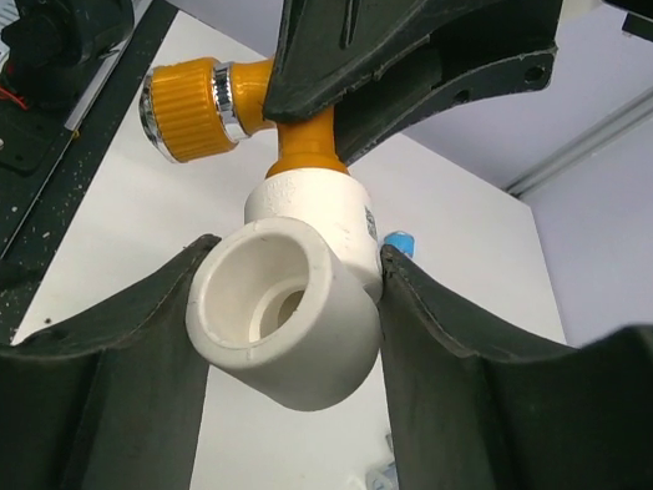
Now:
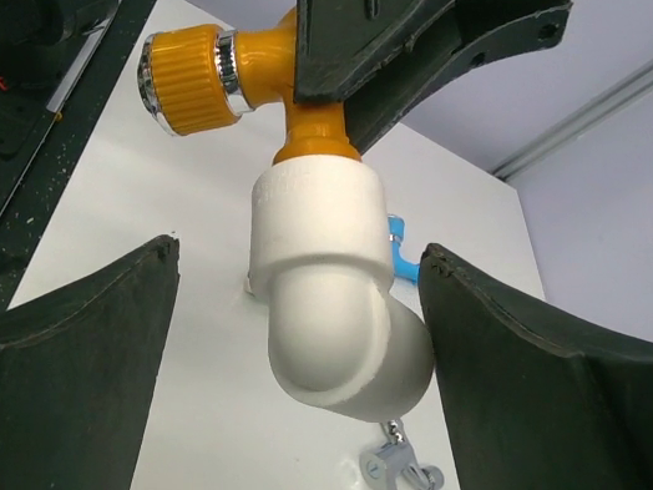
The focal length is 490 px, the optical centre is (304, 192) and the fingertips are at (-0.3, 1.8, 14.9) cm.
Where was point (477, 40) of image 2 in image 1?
[459, 77]
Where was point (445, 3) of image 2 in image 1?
[418, 37]
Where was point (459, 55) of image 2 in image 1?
[439, 90]
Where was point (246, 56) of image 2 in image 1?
[241, 86]
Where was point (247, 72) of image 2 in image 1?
[242, 101]
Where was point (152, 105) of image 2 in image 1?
[152, 133]
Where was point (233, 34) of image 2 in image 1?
[229, 66]
